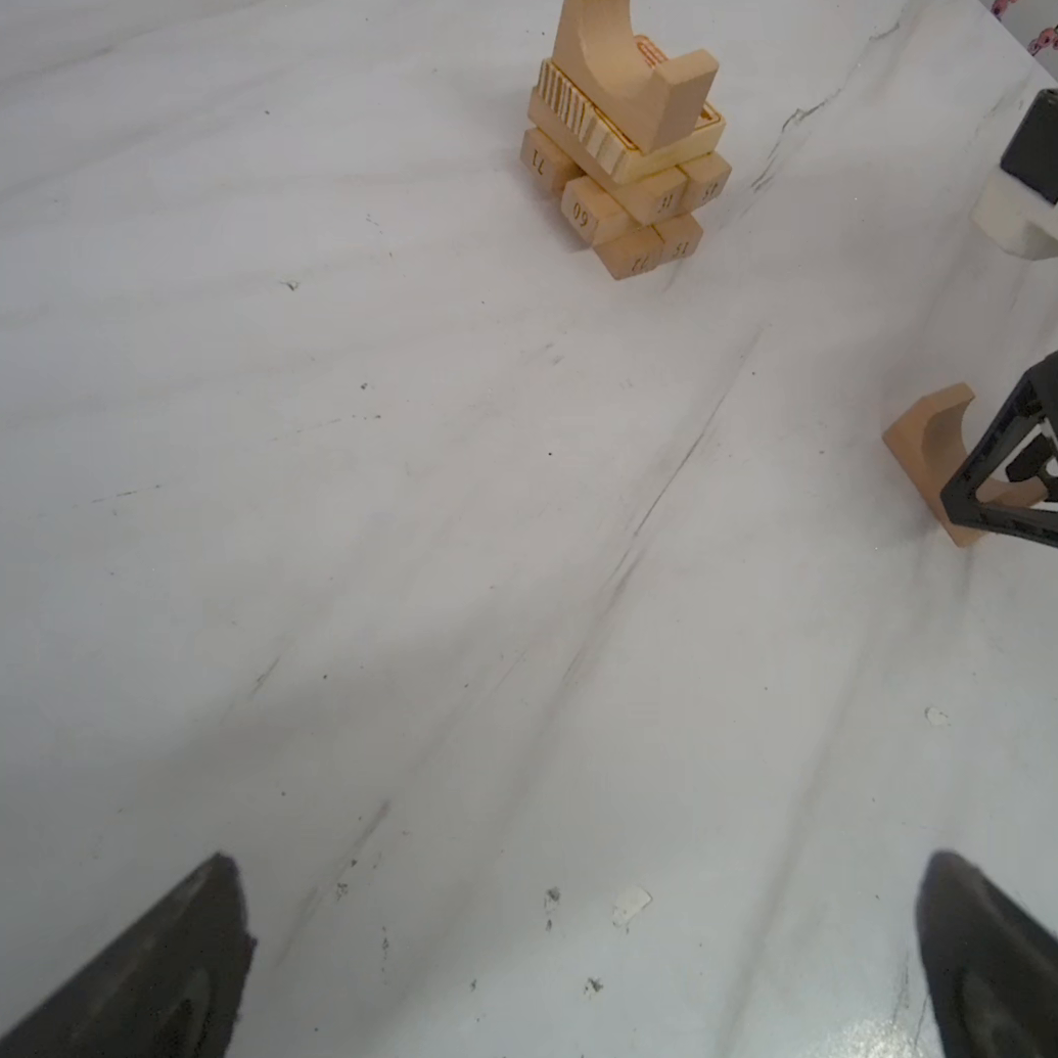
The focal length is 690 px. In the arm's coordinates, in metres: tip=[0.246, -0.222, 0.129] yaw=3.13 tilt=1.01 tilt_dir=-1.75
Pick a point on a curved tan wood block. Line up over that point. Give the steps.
Curved tan wood block: at (652, 98)
Spot straight below the gripper: (471, 918)
Error right in the picture ≈ 0.041 m
Error up in the picture ≈ 0.253 m
Picture right, in the arm's axes = (cos(yaw), sin(yaw)) = (cos(3.13), sin(3.13)) = (-1.000, 0.012)
Picture up, in the arm's axes = (-sin(yaw), cos(yaw)) = (-0.012, -1.000)
Move = error right × picture right + error up × picture up = 0.041 × (-1.000, 0.012) + 0.253 × (-0.012, -1.000) = (-0.044, -0.253) m
New position = tip + move = (0.246, -0.222) + (-0.044, -0.253) = (0.202, -0.475) m
Length of the move = √((-0.044)² + (-0.253)²) = 0.257 m
Lined up already (within 0.02 m)? 0.257 ≥ 0.02, so no
